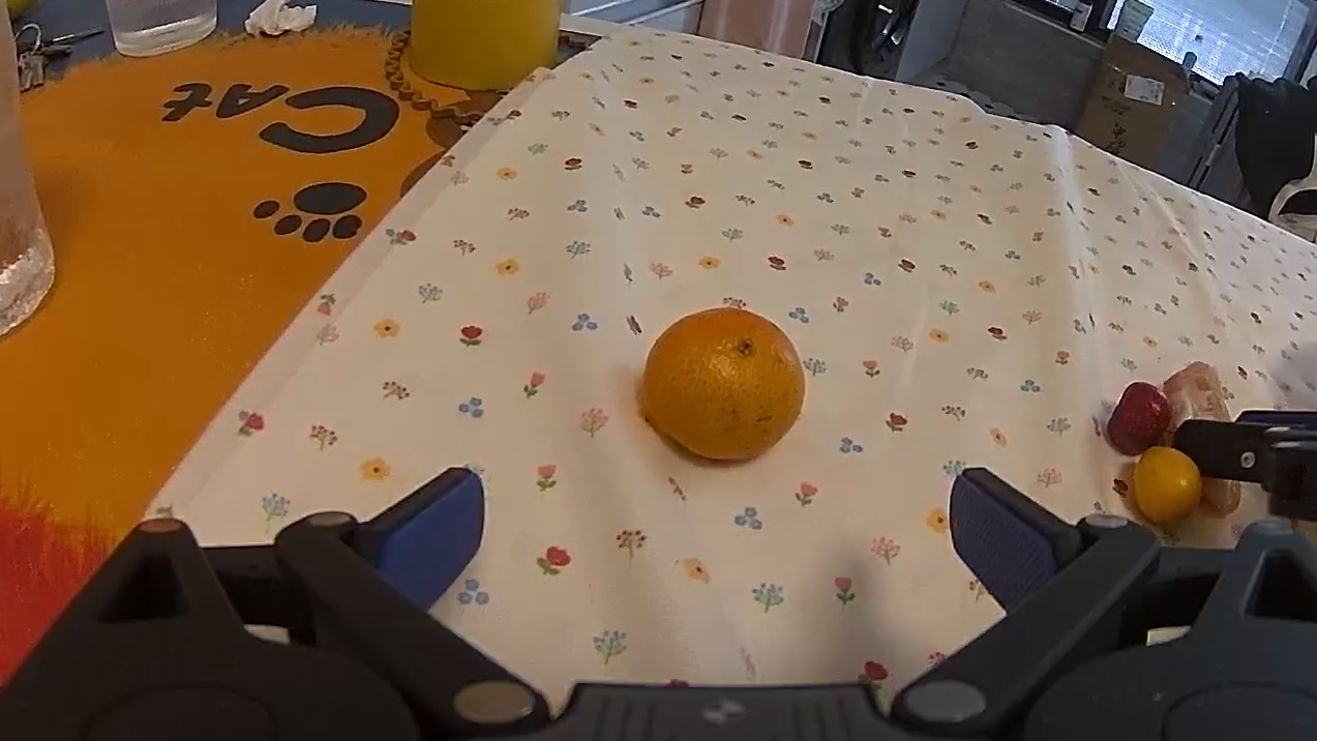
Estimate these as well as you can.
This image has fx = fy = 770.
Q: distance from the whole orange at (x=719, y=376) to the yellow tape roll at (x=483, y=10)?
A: Looks like 24.4 centimeters.
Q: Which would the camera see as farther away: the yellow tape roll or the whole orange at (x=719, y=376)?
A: It would be the yellow tape roll.
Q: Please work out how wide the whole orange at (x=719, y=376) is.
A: Around 4.2 centimeters, I'd say.
